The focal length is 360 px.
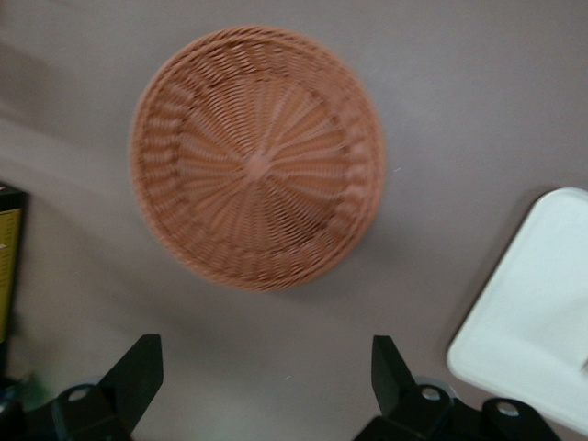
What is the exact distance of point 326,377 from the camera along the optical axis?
501mm

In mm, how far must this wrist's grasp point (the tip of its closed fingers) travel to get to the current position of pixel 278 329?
346

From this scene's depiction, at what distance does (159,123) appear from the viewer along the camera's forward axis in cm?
42.2

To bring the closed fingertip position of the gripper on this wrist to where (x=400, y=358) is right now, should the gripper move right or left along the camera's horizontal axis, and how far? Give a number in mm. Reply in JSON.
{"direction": "right", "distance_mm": 48}

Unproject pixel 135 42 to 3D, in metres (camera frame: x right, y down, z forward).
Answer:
(-0.202, -0.229, 0.443)

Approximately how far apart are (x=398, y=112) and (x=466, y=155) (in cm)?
9.3

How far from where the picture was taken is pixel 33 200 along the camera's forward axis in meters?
0.52

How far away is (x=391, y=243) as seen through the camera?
0.45m

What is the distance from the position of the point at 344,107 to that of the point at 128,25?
292mm

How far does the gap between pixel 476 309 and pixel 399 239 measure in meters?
0.13

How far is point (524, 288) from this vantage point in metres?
0.43

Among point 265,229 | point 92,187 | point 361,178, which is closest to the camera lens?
point 361,178

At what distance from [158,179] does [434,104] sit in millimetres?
340

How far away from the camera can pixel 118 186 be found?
0.49 m

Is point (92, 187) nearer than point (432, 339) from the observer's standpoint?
No

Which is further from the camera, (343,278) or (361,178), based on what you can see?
(343,278)

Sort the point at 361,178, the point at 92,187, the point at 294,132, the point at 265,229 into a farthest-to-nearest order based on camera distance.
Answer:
1. the point at 92,187
2. the point at 265,229
3. the point at 294,132
4. the point at 361,178

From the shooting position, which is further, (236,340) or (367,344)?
(236,340)

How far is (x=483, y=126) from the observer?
1.312ft

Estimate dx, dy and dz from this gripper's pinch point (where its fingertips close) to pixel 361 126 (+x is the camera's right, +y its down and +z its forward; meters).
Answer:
(0.082, -0.159, 0.220)

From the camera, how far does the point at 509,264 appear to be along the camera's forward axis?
1.393 ft

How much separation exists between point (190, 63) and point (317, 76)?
141 mm

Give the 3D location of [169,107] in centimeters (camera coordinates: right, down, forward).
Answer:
(-15.1, -13.9, 42.1)

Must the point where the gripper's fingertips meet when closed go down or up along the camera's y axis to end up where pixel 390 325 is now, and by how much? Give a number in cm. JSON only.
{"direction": "down", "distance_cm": 8.0}

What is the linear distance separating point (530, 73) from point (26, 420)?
48.4 cm

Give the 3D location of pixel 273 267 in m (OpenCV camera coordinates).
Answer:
(-0.029, 0.052, 0.439)

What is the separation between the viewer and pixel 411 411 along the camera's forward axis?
9.6cm
